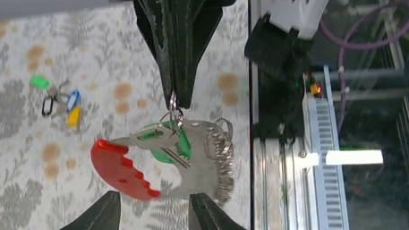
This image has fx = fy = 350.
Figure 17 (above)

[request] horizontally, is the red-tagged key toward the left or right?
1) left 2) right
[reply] 1
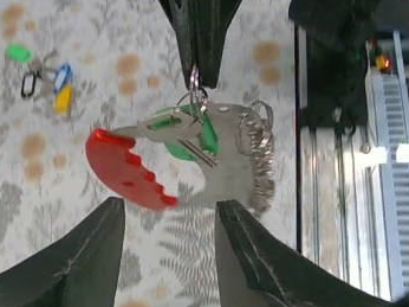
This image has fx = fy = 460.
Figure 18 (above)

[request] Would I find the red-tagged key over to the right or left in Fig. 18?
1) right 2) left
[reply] 2
